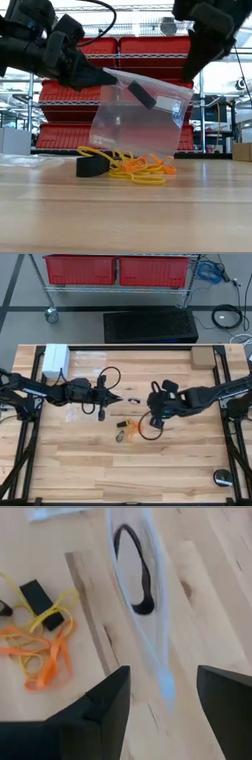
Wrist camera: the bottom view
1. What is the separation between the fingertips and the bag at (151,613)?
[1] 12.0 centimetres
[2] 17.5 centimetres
[2] 17.5 centimetres
